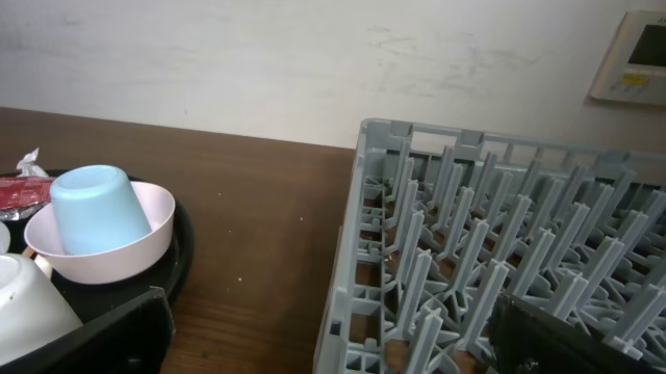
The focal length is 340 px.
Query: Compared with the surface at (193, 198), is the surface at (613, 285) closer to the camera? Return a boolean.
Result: True
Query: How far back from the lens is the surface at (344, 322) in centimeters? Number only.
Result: 17.1
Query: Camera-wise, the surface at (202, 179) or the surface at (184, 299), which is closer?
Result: surface at (184, 299)
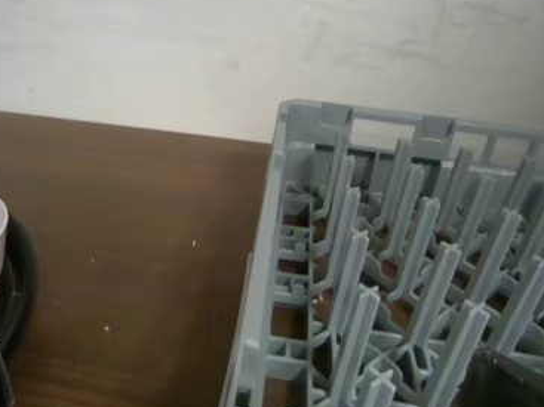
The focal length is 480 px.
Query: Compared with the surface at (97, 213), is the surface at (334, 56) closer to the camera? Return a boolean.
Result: False
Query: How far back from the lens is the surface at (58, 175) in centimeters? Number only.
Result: 49.2
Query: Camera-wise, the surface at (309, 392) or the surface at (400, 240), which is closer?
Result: surface at (309, 392)
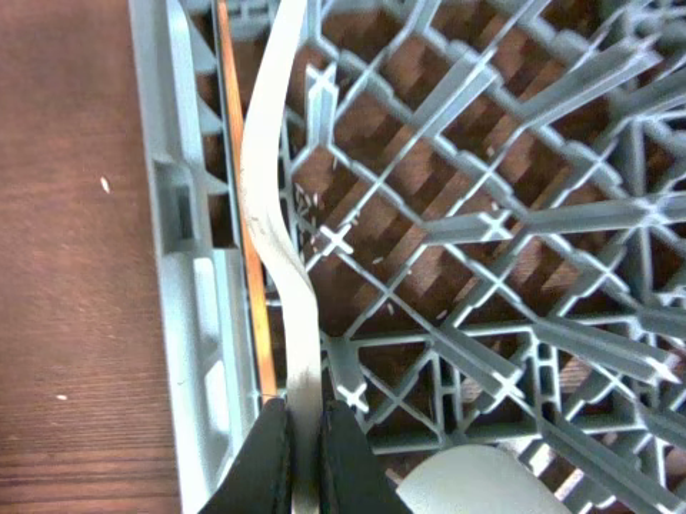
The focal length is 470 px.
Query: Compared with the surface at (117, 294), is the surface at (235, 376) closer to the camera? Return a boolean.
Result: True
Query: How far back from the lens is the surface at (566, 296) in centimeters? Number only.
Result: 24.5
